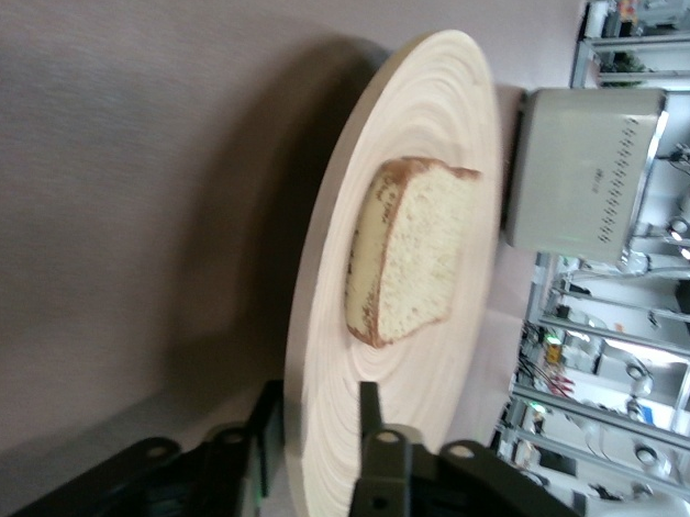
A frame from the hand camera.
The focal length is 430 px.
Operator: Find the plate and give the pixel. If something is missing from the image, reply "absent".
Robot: (433, 125)
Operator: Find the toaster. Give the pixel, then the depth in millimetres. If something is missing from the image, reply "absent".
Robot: (581, 175), 612 mm
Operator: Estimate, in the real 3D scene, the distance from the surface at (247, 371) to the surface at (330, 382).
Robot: about 44 mm
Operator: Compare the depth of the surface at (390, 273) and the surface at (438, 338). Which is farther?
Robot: the surface at (438, 338)
